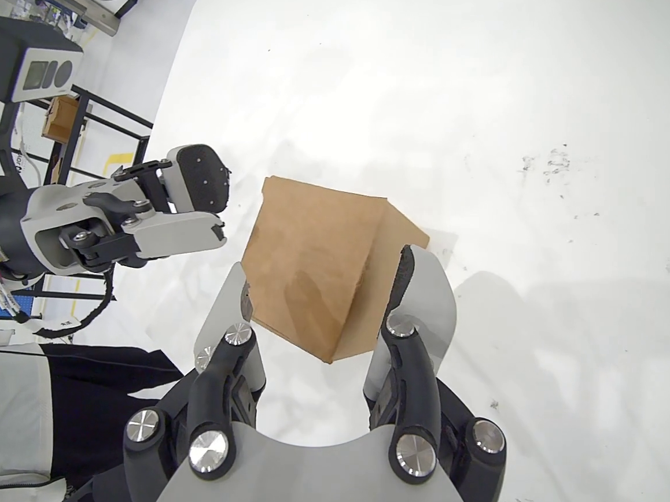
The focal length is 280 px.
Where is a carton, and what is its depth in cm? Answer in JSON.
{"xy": [317, 224], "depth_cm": 13.3}
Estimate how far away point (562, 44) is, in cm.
14.9
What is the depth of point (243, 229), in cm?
30.4
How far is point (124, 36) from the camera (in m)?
2.543
